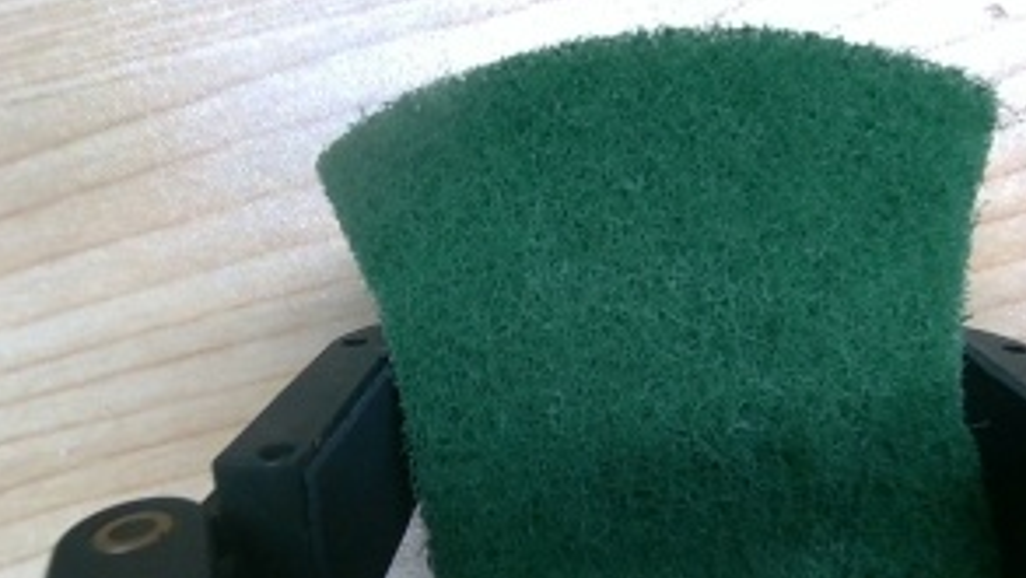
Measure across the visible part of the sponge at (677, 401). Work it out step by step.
Real size ≈ 5.2 cm
Opposite edges: (409, 425), (957, 376)
Apparent size = √((957 − 409)² + (425 − 376)²) = 550 px
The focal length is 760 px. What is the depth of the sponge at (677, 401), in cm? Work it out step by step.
Depth = focal length × real size / apparent size = 760 × 5.2 / 550 = 7.2 cm
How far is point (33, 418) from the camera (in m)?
0.110
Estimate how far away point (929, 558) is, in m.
0.071
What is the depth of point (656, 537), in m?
0.070
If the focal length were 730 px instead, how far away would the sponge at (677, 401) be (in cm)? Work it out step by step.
Depth = focal length × real size / apparent size = 730 × 5.2 / 550 = 6.9 cm
